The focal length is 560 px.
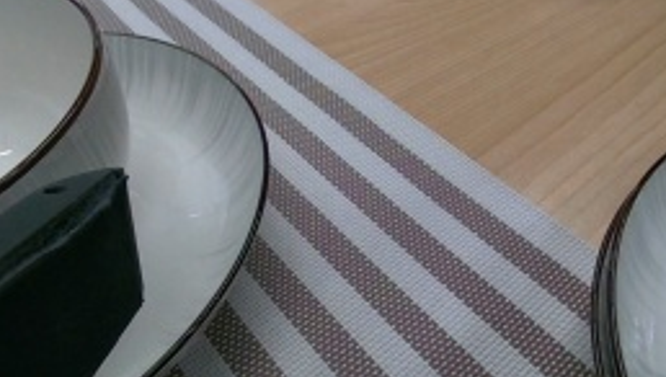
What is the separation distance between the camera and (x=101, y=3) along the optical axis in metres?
0.315

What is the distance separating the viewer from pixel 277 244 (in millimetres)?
198

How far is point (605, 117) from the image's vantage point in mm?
224

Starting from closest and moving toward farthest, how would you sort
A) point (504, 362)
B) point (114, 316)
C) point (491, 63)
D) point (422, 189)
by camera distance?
1. point (114, 316)
2. point (504, 362)
3. point (422, 189)
4. point (491, 63)

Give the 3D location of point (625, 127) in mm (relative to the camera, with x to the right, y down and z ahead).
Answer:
(120, -25, 220)

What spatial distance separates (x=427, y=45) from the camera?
26.7 cm

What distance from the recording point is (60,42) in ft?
0.587

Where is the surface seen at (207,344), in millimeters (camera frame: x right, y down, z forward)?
(-38, 48, 175)

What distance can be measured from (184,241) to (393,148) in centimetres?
8.7

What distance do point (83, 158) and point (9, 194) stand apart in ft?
0.121

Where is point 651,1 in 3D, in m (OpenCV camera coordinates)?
(0.165, -0.097, 0.277)

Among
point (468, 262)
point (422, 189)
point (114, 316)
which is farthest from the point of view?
point (422, 189)

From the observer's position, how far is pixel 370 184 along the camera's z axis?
212 millimetres

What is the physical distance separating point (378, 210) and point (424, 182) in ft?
0.072

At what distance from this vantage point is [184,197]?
207 mm

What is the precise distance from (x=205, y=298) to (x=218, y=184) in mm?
50

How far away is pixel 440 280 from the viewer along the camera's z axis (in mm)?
182

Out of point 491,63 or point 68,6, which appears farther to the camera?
point 491,63

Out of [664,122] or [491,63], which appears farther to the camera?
[491,63]

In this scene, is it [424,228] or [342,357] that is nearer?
[342,357]

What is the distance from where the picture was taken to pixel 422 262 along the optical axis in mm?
187

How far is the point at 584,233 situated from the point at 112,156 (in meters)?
0.152
